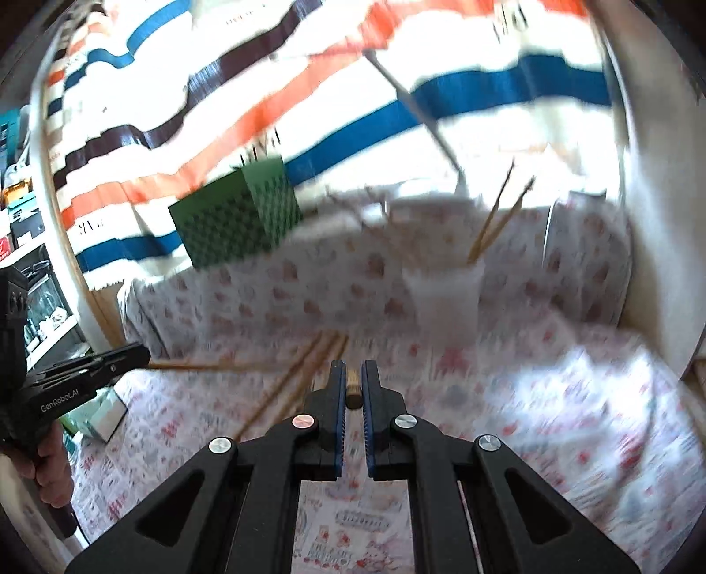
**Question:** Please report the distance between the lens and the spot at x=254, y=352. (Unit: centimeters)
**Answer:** 41.4cm

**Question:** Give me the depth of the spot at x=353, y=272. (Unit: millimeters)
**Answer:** 386mm

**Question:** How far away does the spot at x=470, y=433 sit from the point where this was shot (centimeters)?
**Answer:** 20.6cm

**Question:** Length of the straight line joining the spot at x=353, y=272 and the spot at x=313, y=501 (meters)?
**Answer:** 0.295m

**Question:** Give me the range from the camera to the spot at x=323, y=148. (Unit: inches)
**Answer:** 16.1in

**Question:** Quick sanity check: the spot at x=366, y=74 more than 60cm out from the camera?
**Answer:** no

